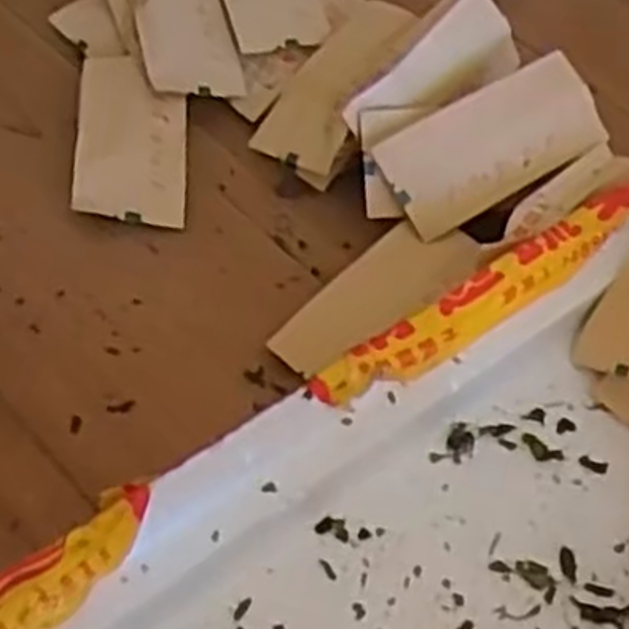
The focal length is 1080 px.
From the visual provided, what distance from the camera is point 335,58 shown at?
0.56 metres

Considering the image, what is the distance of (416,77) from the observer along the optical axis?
533mm

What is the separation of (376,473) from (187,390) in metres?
0.09

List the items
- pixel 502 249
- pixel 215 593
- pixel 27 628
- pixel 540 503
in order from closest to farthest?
1. pixel 27 628
2. pixel 215 593
3. pixel 540 503
4. pixel 502 249

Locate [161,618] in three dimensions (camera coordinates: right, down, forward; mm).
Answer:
(-52, 103, 371)

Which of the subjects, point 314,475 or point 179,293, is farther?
point 179,293

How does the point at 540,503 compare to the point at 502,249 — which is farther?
the point at 502,249

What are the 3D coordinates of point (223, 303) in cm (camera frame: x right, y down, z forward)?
(-4.1, -0.5, 49.5)

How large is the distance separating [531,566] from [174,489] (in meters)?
0.14

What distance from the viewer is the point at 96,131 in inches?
20.98

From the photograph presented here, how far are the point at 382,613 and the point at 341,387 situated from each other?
0.08 m

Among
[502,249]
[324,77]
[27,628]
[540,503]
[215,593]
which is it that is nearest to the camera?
[27,628]

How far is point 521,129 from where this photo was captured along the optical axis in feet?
1.72

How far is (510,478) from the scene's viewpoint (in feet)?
1.41

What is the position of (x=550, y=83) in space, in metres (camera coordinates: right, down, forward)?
(0.115, -0.113, 0.526)

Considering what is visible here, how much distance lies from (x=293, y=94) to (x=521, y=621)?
287mm

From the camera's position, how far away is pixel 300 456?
1.310 feet

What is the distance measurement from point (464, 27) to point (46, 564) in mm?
337

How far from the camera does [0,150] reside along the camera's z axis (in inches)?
21.12

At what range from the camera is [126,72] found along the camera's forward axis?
1.838 ft

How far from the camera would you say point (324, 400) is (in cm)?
40.7

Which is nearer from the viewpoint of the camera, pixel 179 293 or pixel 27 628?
pixel 27 628

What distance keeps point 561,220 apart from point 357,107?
0.375 ft
